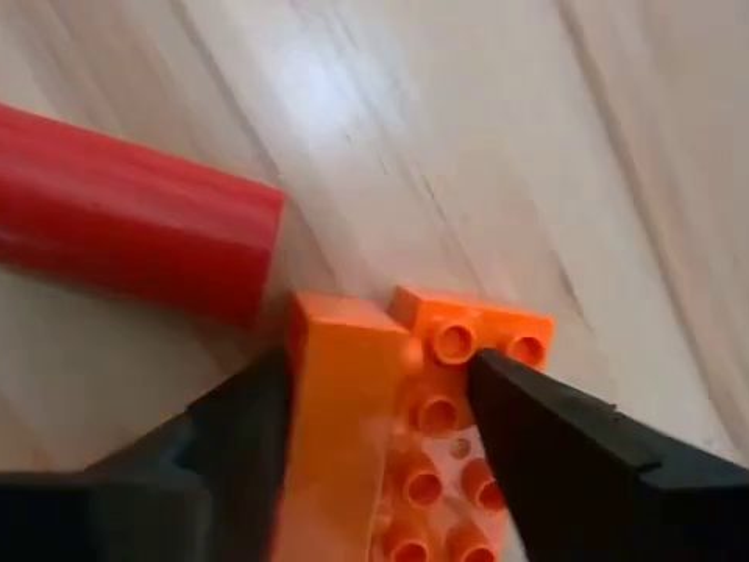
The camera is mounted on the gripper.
- Can you confirm the smooth red rounded-end block at 44,197 lies to the right of the end effector? True or false?
- False.
- Before grasping, in my camera's picture, do I need to go up or down to point straight at the smooth red rounded-end block at 44,197?
- Up.
